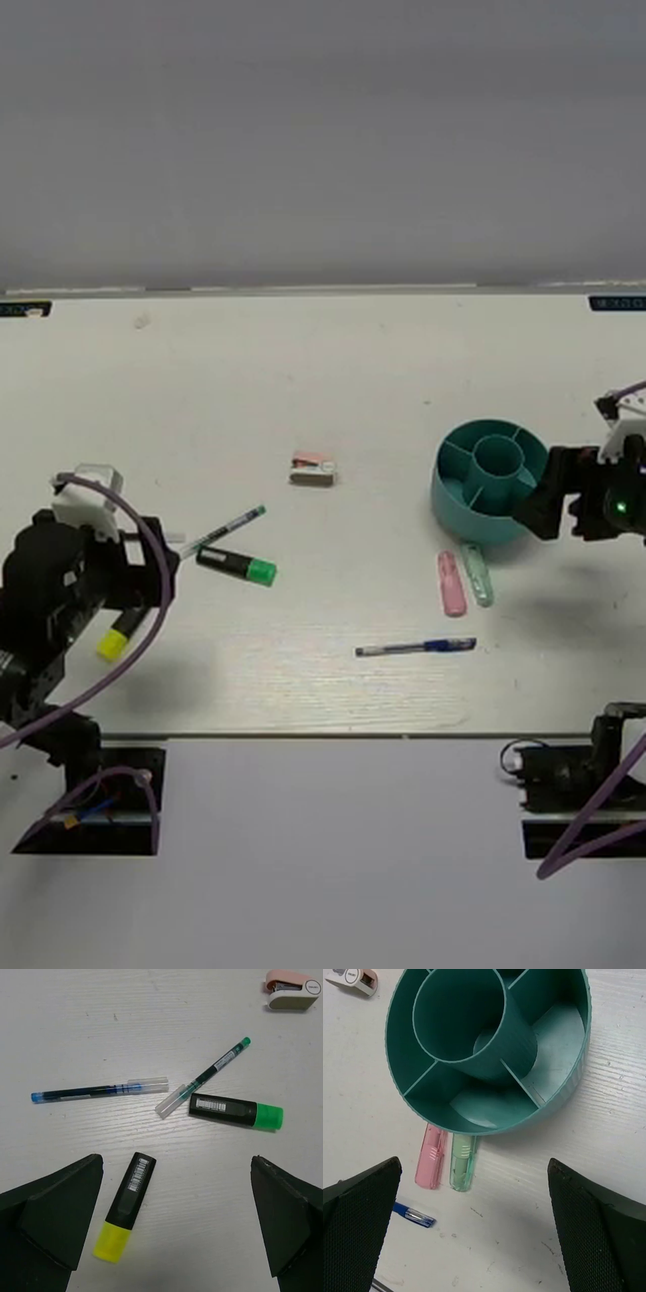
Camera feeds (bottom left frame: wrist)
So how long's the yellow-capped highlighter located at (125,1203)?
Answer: 0.105 m
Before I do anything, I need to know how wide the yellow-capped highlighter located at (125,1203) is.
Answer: 0.026 m
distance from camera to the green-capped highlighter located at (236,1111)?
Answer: 0.291 m
